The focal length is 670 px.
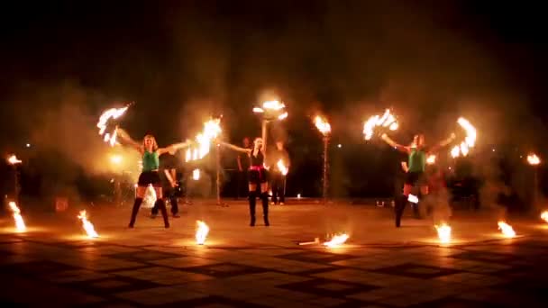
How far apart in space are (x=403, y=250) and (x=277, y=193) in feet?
38.2

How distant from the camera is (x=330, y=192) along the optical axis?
93.1 ft

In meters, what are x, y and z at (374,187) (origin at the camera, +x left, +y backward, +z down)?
(-4.46, -29.88, 1.50)

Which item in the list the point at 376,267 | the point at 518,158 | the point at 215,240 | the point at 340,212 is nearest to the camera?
the point at 376,267

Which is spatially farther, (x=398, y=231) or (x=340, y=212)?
(x=340, y=212)

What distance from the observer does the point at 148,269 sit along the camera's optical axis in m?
8.73

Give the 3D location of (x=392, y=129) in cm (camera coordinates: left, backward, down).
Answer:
(-339, -1922, -71)

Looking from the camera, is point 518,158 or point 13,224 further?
point 518,158

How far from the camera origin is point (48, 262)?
9328 millimetres

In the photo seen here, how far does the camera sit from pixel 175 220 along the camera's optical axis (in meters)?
16.0

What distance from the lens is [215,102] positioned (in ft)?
82.5

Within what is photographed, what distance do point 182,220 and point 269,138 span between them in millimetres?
7395

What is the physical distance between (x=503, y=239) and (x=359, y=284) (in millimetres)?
5538

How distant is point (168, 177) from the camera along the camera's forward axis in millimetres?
16625

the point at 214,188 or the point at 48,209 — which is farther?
the point at 214,188

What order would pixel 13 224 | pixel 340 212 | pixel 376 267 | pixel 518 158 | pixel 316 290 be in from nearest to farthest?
pixel 316 290 → pixel 376 267 → pixel 13 224 → pixel 340 212 → pixel 518 158

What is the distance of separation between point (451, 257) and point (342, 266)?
1926mm

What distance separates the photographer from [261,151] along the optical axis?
14.6 m

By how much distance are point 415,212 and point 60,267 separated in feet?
33.5

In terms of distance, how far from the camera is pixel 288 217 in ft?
56.0

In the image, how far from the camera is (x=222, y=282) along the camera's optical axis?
7887 mm

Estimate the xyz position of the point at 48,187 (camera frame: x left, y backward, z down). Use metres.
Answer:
(9.20, -27.42, 1.38)

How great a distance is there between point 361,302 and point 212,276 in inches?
87.1
